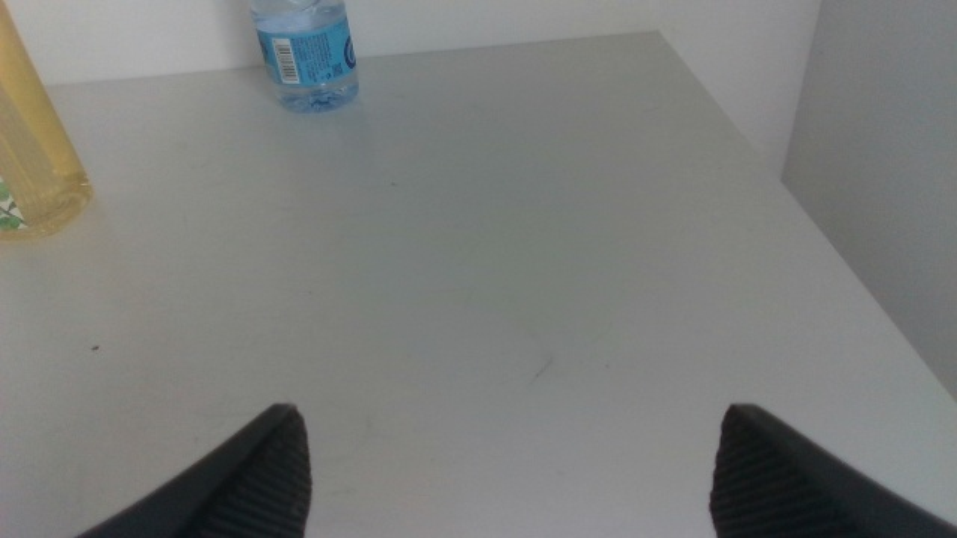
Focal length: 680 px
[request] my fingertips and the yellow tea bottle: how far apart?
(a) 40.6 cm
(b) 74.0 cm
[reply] a
